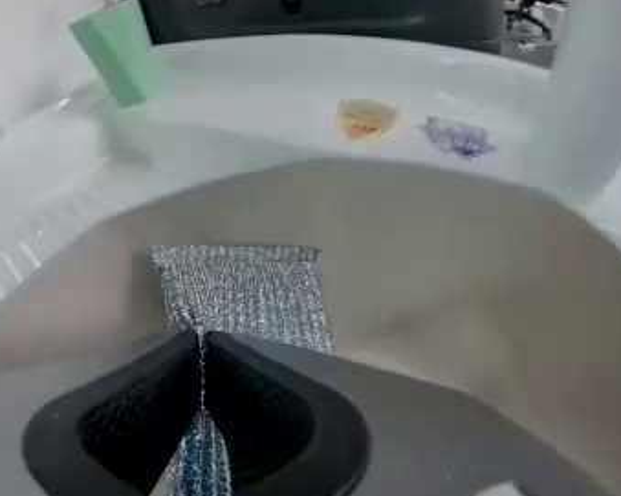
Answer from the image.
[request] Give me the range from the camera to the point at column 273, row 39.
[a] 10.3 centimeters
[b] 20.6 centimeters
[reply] b
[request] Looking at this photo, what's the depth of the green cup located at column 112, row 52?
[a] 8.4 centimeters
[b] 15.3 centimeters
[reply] b
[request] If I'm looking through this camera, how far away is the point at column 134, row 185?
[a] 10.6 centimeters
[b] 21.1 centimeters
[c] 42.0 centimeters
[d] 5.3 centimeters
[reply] b
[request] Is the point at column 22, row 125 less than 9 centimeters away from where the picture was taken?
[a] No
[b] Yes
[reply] a
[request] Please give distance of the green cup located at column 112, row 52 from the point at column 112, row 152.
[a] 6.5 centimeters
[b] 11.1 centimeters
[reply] b
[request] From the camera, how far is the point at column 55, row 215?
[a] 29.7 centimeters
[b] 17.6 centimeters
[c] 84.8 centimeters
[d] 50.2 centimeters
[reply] b
